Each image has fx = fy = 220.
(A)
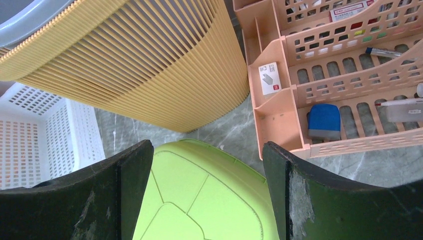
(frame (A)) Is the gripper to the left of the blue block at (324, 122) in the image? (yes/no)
Yes.
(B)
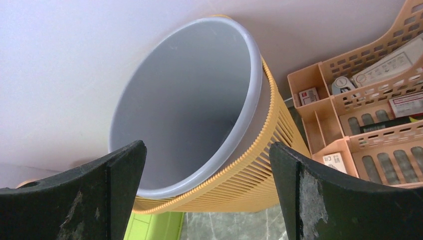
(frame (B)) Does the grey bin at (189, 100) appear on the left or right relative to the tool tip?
Left.
